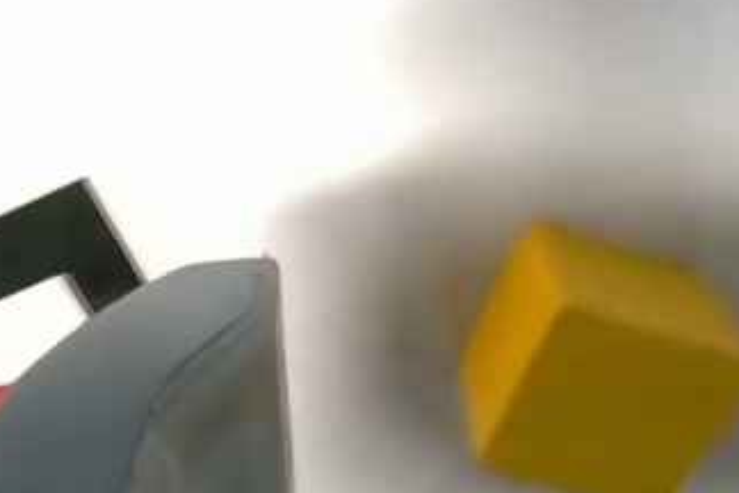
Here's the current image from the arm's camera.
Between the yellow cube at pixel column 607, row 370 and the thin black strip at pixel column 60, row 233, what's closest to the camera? The yellow cube
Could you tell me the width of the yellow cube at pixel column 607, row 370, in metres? 0.057 metres
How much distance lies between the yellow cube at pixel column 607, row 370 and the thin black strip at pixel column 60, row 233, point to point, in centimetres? 12.2 centimetres
